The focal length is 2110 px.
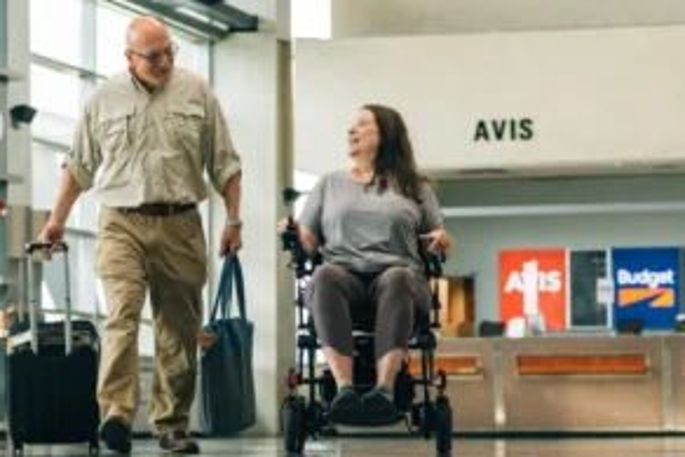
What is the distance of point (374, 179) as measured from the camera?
7.92 metres

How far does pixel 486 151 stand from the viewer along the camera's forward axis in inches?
951

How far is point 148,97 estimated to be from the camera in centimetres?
761

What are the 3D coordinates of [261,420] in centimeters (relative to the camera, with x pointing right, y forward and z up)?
(-91, 2379, -216)

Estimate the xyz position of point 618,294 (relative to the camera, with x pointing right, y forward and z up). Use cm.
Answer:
(330, 2534, -78)

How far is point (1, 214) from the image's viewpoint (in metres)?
16.9

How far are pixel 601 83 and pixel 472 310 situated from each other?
136 inches

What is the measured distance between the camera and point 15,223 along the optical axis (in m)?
17.2

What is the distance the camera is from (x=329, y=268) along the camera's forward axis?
742 cm

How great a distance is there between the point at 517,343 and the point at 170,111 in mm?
13815

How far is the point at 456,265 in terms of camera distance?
84.3 feet

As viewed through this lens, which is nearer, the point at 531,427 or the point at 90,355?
the point at 90,355

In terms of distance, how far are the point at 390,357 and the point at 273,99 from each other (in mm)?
17175

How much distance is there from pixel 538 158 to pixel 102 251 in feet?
55.3

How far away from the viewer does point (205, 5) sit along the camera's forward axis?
23.1 m

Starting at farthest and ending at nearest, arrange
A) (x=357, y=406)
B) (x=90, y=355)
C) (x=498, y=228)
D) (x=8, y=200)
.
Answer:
(x=498, y=228) > (x=8, y=200) > (x=90, y=355) > (x=357, y=406)

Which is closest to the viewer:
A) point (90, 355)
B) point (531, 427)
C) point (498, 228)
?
point (90, 355)

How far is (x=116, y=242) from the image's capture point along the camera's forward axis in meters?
7.45

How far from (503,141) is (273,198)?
2.72 metres

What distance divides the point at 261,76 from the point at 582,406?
5.81m

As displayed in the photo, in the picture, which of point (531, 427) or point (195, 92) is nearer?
point (195, 92)

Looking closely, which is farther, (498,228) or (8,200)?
(498,228)

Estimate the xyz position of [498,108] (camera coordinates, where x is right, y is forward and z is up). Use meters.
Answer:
(1.78, 24.13, 1.37)
